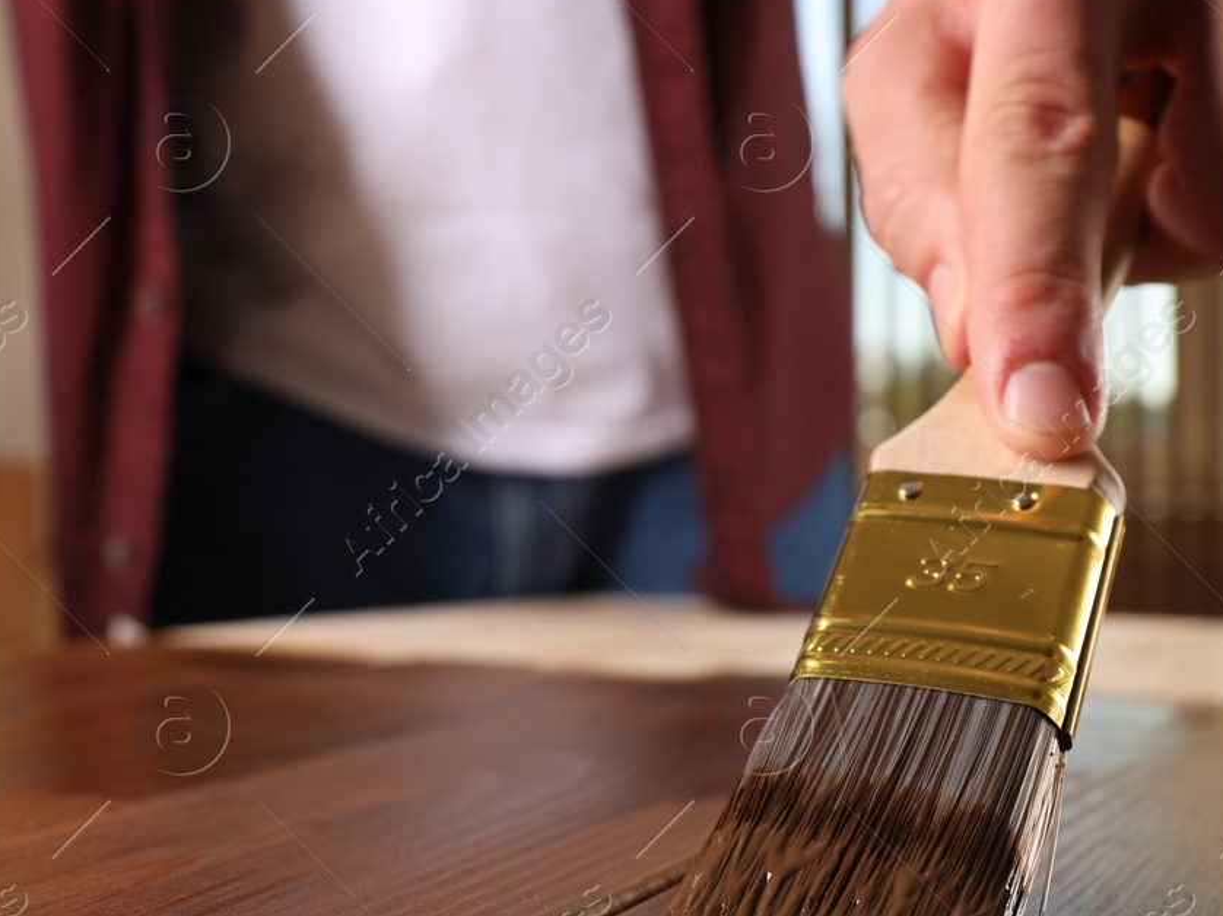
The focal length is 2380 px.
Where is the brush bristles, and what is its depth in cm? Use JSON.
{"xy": [873, 843], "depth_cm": 37.1}
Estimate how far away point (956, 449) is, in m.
0.42
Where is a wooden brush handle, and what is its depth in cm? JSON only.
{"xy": [963, 409], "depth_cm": 42.3}
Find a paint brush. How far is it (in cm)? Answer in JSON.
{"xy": [923, 708], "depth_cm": 38.3}
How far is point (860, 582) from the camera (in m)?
0.40
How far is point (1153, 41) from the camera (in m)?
0.49
